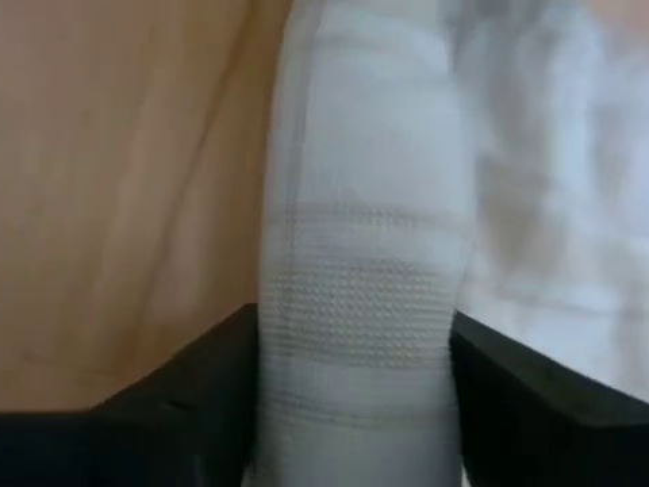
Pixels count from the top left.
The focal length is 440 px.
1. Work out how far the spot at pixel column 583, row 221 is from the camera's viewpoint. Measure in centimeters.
17.4
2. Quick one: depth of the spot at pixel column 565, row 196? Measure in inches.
6.7
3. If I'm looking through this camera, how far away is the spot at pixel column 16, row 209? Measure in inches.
3.8
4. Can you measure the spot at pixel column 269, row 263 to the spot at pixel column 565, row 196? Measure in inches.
5.2
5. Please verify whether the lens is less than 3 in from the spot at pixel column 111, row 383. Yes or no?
no
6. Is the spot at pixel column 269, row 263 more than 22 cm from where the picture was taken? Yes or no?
no
